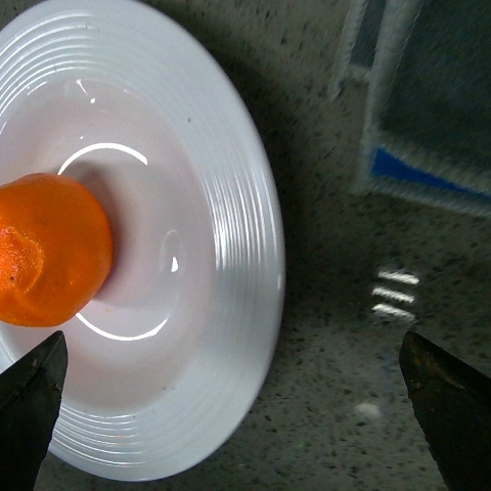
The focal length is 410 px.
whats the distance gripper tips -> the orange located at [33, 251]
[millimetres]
103 millimetres
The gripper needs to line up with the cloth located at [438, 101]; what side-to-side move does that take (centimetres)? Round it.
right: 6 centimetres
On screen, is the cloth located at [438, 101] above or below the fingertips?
above
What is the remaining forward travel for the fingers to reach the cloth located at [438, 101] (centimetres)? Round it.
5 centimetres
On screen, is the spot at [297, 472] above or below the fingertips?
below
